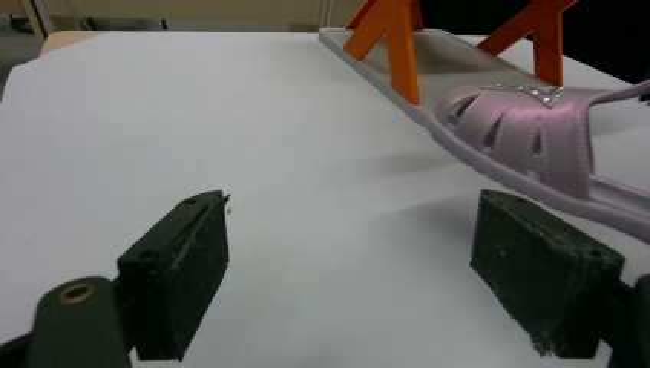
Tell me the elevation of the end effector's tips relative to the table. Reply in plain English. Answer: The drop is 7.2 centimetres.
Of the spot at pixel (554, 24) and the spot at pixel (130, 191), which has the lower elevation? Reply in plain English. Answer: The spot at pixel (130, 191) is lower.
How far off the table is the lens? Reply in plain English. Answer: It's 14.9 centimetres up.
